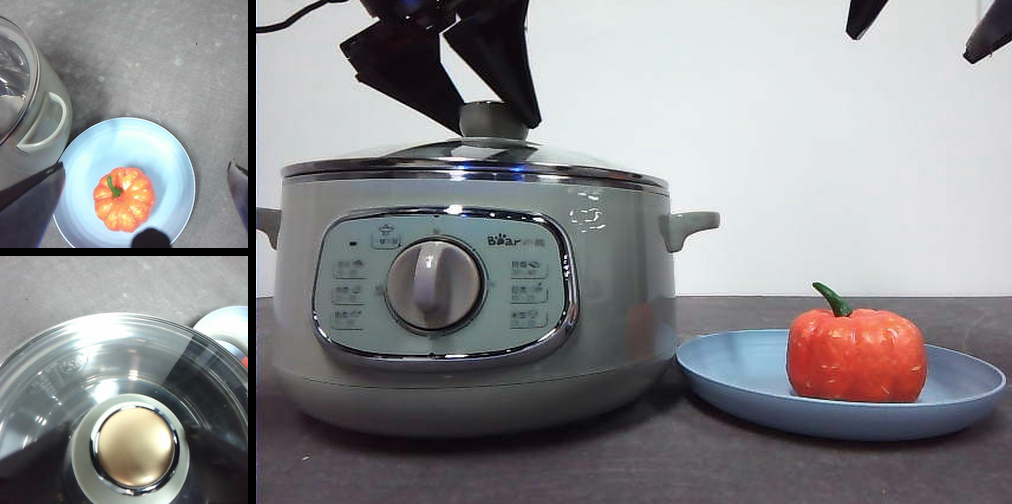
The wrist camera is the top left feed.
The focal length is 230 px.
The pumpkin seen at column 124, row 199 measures 7.5 cm across.
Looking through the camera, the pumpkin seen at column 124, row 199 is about 28.5 cm away.
